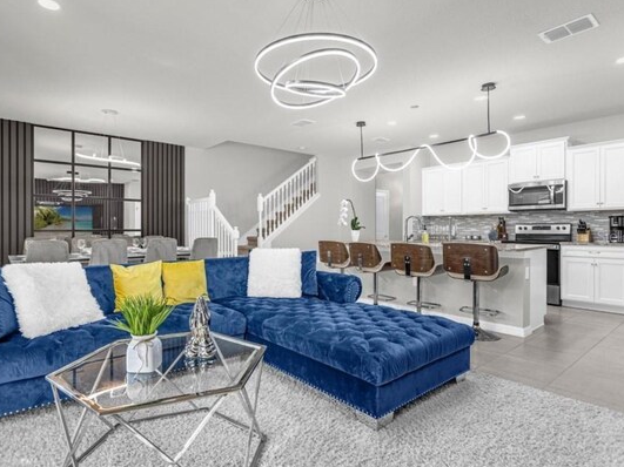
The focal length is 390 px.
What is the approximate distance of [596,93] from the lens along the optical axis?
5106 mm

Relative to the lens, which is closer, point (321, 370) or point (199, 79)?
point (321, 370)

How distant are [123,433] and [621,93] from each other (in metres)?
6.41

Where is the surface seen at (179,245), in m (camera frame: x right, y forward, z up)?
(-2.78, 8.02, -0.26)

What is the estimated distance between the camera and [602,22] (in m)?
3.40

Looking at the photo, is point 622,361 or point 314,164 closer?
point 622,361

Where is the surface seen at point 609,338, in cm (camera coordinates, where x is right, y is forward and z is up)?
(304, 420, -108)

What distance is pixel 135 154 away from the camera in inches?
298

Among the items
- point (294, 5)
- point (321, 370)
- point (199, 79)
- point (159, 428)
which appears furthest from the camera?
point (199, 79)

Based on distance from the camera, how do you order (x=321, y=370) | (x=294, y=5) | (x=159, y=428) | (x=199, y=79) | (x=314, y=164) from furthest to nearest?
(x=314, y=164) > (x=199, y=79) > (x=294, y=5) > (x=321, y=370) > (x=159, y=428)

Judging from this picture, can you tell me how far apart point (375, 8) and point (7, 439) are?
3.74 meters

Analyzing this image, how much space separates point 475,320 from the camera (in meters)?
4.27

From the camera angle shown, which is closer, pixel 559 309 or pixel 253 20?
pixel 253 20

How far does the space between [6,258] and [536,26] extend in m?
7.75

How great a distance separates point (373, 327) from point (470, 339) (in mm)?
700

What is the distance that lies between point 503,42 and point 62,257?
5105mm

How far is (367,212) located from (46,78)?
23.3 feet

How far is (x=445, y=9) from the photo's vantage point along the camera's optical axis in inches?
125

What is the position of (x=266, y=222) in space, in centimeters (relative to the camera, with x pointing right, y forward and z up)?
(-102, 854, 24)

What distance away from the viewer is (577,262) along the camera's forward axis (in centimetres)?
575

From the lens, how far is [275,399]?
2.56 metres

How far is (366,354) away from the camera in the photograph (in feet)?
7.23

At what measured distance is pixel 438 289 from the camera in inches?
193
